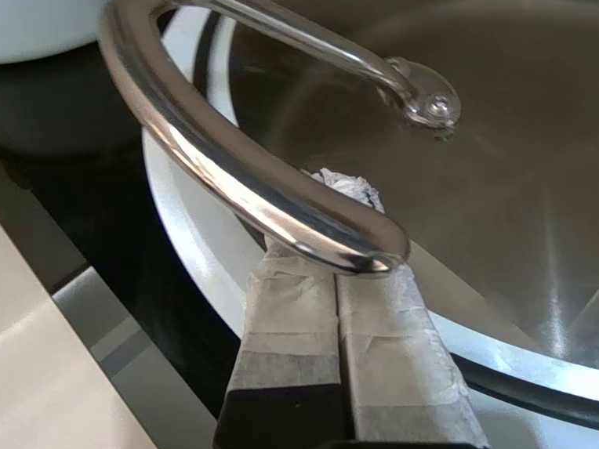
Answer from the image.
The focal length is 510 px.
Prompt: What is the distance between the camera and the spot at column 128, row 444? Use cm. Tell me briefly.
Response: The depth is 22.9 centimetres.

Prompt: How far does the camera sit from the spot at column 63, row 27? Use cm. Tell me briefly.
Response: It's about 39.5 centimetres away.

Prompt: Estimate the camera's range to the spot at column 59, row 128. Use cm. Tell me briefly.
Response: About 37.0 centimetres from the camera.

Prompt: depth of the spot at column 101, row 404
Use cm. Tell me briefly.
Response: Maybe 24.2 centimetres.

Prompt: What depth does the camera see the spot at column 52, row 244 at? Use cm. Tell me briefly.
Response: Depth: 30.5 centimetres.

Prompt: how far away is the spot at column 104, row 289 from the camera in this shot
Use cm. Tell me briefly.
Response: About 28.1 centimetres from the camera.

